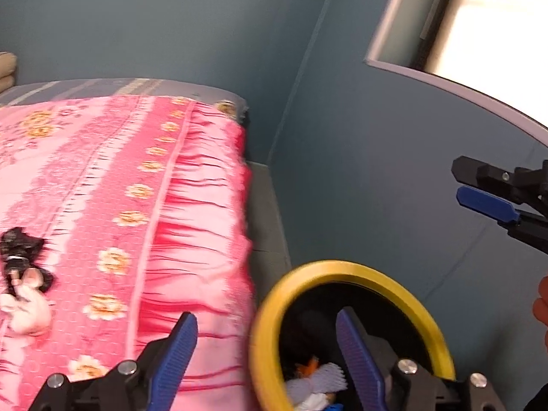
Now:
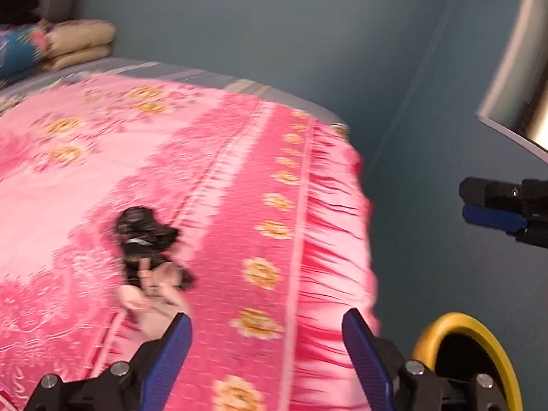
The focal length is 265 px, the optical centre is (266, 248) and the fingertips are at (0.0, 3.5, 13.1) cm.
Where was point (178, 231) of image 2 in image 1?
[46, 240]
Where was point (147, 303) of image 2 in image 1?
[16, 305]
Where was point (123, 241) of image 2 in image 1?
[5, 260]
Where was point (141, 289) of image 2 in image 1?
[13, 295]
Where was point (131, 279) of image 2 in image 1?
[9, 289]
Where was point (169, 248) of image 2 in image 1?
[39, 257]
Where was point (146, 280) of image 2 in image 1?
[18, 287]
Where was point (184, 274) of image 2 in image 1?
[45, 276]
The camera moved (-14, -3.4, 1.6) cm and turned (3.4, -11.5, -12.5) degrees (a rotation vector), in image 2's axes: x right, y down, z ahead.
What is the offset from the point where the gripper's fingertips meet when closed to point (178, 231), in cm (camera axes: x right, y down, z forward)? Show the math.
In image 1: (46, 240)
Lens distortion: too large to triangulate
Depth ≈ 32.4 cm
Right of the camera ≈ -11.2 cm
Down from the camera ≈ -2.2 cm
From the fingertips = (right, down, depth) - fingertips = (-11.2, -2.2, 32.4) - (0.0, 3.5, 13.1) = (-11.2, -5.7, 19.3) cm
Between the fingers? no
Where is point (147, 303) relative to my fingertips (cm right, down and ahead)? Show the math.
In image 1: (16, 305)
Lens distortion: too large to triangulate
Depth ≈ 23.2 cm
Right of the camera ≈ -11.4 cm
Down from the camera ≈ 5.3 cm
From the fingertips = (right, down, depth) - fingertips = (-11.4, 5.3, 23.2) - (0.0, 3.5, 13.1) = (-11.4, 1.8, 10.1) cm
Between the fingers? no
